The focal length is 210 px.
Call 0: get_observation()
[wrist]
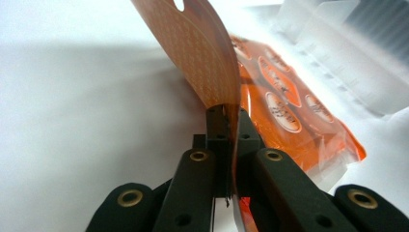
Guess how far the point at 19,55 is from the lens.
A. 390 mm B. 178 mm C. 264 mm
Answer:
B
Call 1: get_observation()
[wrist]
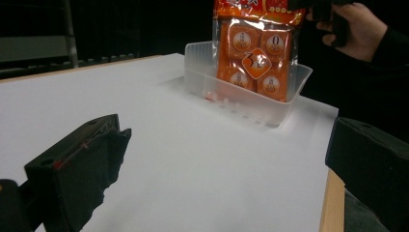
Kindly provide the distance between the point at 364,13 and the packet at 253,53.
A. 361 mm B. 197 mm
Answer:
B
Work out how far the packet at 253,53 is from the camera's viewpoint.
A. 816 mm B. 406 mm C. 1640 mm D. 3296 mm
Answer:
B
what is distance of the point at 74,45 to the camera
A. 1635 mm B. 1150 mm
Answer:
A
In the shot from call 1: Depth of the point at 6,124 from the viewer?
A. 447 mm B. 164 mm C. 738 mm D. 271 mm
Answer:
D
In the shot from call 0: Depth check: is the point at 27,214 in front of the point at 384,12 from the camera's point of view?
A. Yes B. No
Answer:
A
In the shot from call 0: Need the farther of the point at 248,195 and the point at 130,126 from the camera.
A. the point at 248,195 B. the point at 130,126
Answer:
B
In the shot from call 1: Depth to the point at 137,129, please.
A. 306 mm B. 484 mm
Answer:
A
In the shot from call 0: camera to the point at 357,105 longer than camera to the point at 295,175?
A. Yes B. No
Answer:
A
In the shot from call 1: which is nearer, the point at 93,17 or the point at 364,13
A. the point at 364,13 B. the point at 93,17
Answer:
A
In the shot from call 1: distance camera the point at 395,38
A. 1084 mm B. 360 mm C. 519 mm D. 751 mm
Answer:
B
